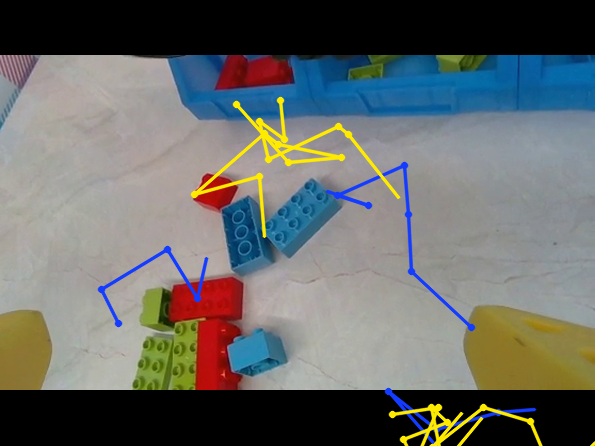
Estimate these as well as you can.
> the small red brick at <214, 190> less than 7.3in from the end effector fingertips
no
